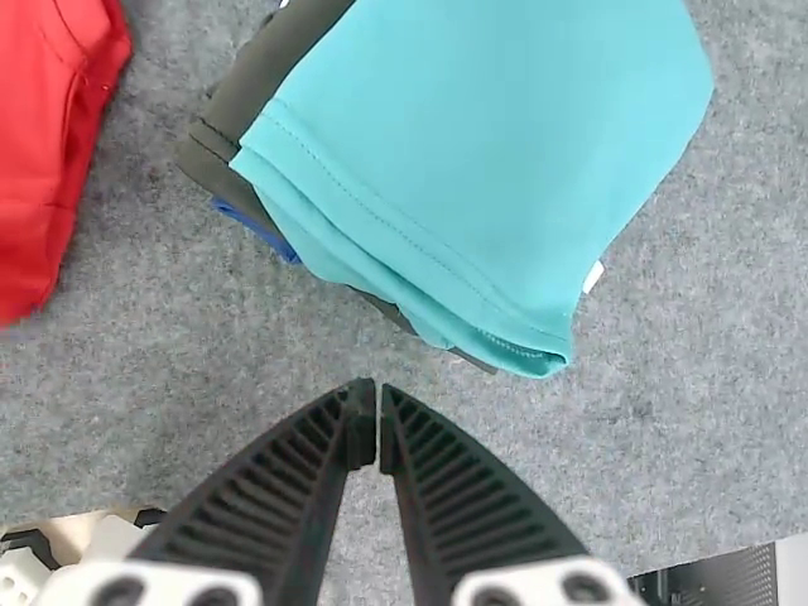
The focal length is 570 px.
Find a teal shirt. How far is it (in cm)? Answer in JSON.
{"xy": [452, 157], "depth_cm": 19.6}
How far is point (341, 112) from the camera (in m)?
0.19
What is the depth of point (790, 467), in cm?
36.2
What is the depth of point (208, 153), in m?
0.20
